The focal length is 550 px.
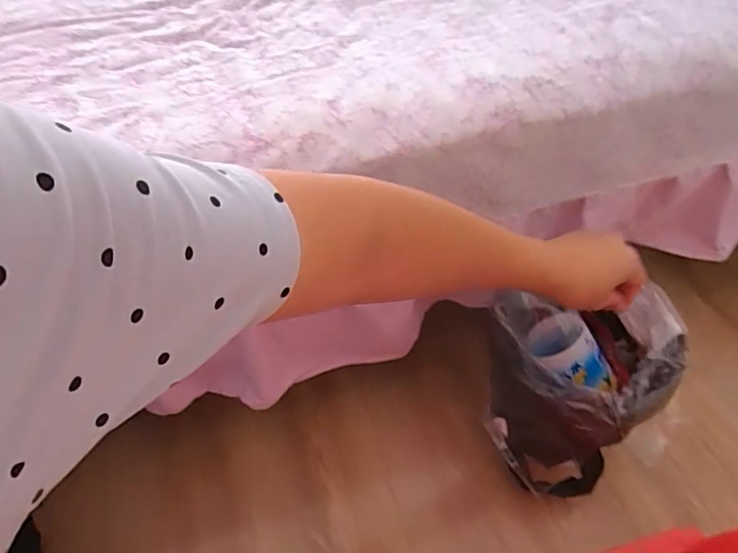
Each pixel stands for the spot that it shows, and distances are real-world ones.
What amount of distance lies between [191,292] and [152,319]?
0.060 ft

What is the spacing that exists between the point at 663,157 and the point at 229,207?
485 millimetres

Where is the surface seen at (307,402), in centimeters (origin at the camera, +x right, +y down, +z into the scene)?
(-8.3, 16.8, 72.7)

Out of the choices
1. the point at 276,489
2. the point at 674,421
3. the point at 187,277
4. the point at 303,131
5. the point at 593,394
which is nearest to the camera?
the point at 187,277

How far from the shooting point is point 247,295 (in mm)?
240

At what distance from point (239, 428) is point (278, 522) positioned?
0.441ft

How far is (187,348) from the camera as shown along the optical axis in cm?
22.8

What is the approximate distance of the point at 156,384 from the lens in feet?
0.742

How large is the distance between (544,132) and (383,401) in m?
0.408

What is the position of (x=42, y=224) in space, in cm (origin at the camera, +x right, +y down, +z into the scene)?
(-9.5, -1.5, 15.9)

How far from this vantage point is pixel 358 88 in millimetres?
478

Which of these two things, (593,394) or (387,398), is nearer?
(593,394)

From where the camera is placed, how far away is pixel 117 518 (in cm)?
70.0

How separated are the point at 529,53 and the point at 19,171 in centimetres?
45.1

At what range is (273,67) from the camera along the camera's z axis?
516mm

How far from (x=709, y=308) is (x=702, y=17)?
45.3 cm

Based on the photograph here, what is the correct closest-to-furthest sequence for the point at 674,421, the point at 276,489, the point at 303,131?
1. the point at 303,131
2. the point at 674,421
3. the point at 276,489

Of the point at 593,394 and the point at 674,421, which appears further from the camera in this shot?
the point at 674,421

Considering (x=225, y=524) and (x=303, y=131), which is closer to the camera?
(x=303, y=131)

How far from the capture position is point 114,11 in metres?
0.615

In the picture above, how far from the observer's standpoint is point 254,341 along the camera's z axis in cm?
58.0

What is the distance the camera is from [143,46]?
56.5cm

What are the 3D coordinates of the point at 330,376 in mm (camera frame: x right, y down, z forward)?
(-52, 135, 737)
